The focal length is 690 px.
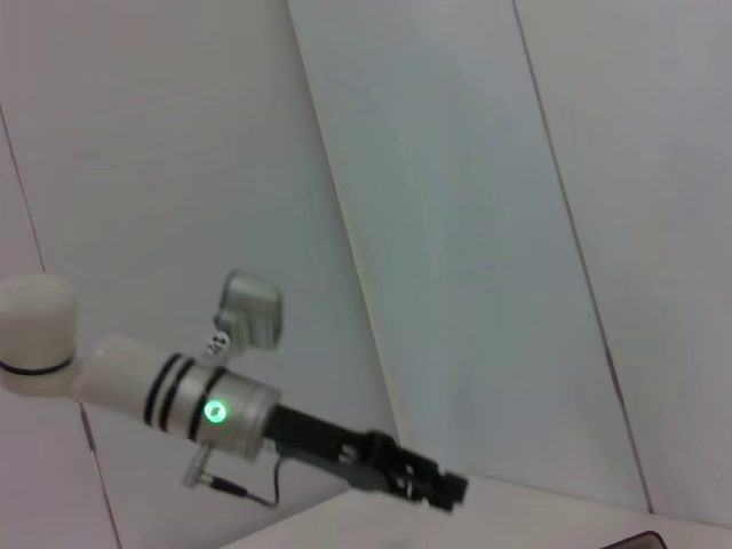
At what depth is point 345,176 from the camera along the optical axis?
1.023 metres

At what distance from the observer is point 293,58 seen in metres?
1.035

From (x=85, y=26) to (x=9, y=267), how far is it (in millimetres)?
321

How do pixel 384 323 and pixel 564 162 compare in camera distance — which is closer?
pixel 564 162

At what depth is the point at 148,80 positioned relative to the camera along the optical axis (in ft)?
3.051

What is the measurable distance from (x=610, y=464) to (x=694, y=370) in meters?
0.157

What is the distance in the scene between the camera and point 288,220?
39.78 inches

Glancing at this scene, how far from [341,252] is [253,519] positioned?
1.302 ft

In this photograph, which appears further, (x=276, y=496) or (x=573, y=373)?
(x=276, y=496)

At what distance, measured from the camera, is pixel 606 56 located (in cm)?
61.5

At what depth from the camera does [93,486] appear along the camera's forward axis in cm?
86.3

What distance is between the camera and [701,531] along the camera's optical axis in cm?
61.7

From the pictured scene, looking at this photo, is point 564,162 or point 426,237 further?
point 426,237

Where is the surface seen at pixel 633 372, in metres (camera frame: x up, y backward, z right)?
(-0.091, -0.659, 0.245)

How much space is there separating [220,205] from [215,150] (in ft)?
0.253

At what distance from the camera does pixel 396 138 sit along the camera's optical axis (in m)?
0.900

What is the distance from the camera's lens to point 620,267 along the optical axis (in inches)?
25.49

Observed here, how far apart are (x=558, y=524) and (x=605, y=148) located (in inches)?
14.96

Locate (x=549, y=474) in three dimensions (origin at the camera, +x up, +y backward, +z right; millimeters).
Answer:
(-224, -788, 199)

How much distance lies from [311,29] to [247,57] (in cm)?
10.3

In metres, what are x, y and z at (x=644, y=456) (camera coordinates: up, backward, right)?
(-0.173, -0.669, 0.259)
